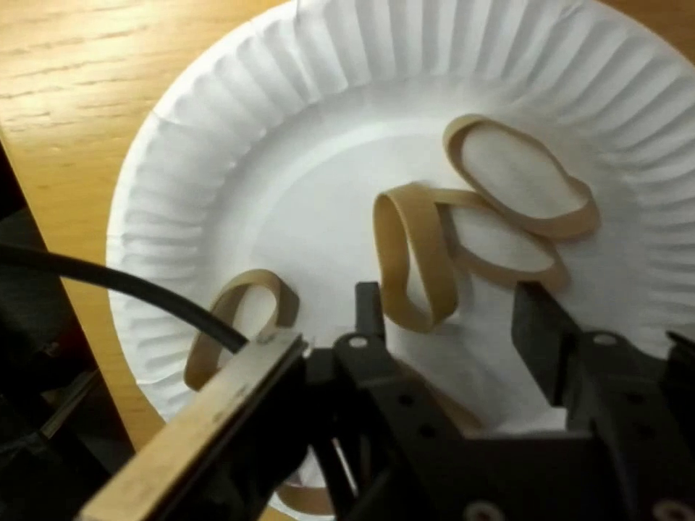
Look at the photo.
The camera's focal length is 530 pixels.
[request] Could you tell me how far apart pixel (232,425) and pixel (693,32) really are? Reply in plain English.
[reply] Straight-line distance, pixel (232,425) to pixel (693,32): 16.3cm.
[request] Which sits in front relative to the camera, pixel (122,329) or pixel (224,490)? Reply in plain English.
[reply] Comparing pixel (122,329) with pixel (224,490), the nearer to the camera is pixel (224,490).
[request] What is the direct line distance between pixel (122,329) and pixel (513,31)? Reply in plain English.
[reply] Going straight from pixel (122,329) to pixel (513,31) covers 17.3cm.
[request] In three-dimensional space, how far apart are pixel (471,208) and pixel (86,201)? Reply in plain English.
[reply] The Euclidean distance from pixel (471,208) to pixel (86,201) measures 13.9cm.
[request] In this picture, how far from the camera is pixel (693,32)? Reply in plain English.
[reply] Seen from the camera, pixel (693,32) lies at a depth of 15.1cm.
